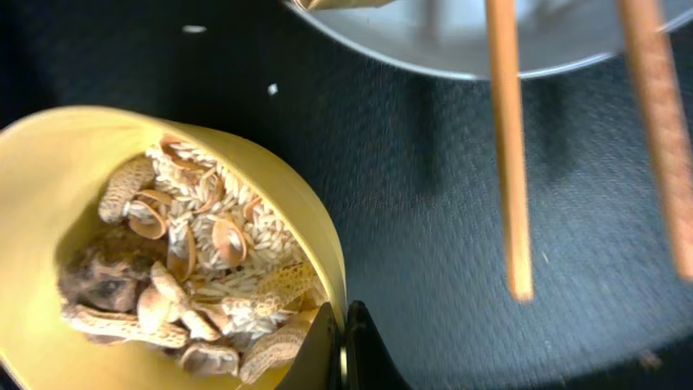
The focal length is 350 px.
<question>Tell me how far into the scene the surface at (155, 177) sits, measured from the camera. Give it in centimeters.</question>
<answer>Estimated at 12.7 cm.</answer>
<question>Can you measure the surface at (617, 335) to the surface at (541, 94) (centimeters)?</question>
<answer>Looks like 11.7 cm.</answer>
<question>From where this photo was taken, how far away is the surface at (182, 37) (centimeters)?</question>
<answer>Somewhere near 12.8 cm.</answer>
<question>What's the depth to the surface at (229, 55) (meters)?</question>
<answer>Somewhere near 0.129 m.</answer>
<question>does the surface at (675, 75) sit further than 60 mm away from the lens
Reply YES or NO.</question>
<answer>YES</answer>
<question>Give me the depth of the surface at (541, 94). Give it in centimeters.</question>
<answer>12.5 cm from the camera.</answer>
